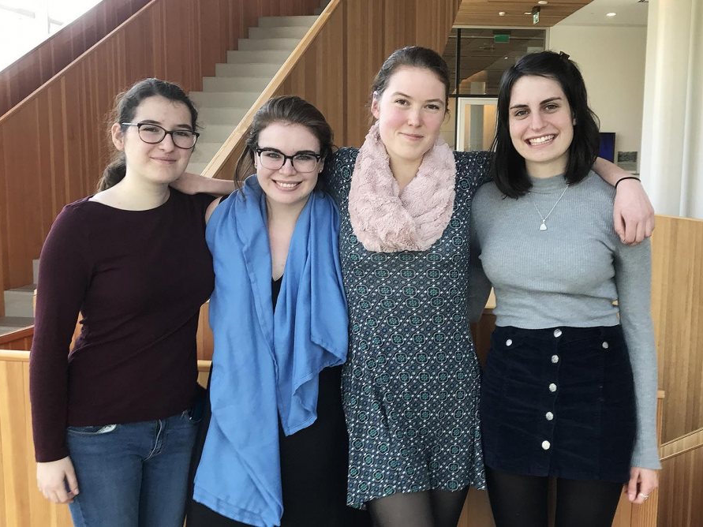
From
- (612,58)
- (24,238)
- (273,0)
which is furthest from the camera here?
(612,58)

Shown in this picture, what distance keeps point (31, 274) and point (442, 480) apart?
4.85 metres

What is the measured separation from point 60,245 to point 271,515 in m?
0.85

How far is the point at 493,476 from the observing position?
5.60ft

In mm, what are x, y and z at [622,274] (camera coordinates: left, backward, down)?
(-691, -1637, 29)

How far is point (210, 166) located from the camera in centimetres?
347

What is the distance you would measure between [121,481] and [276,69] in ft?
20.2

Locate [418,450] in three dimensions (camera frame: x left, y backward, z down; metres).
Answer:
(-0.17, -1.65, 0.48)

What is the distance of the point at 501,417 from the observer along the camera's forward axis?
1.67 m

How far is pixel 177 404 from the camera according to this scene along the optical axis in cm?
168

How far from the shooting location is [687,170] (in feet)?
23.5

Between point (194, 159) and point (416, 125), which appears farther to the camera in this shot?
point (194, 159)

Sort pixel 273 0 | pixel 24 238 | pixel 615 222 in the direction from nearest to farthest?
pixel 615 222 < pixel 24 238 < pixel 273 0

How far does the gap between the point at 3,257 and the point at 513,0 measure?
7.69 metres

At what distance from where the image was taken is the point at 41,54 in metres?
5.89

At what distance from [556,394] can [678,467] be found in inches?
113

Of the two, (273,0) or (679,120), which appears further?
(273,0)

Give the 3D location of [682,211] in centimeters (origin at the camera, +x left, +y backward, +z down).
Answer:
(-371, -722, -59)

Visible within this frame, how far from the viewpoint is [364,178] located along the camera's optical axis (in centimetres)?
172

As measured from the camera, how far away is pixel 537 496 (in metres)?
1.67

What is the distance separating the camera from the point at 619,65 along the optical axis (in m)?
11.8

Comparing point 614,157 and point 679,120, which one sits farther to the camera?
point 614,157

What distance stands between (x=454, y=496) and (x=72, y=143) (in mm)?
5296
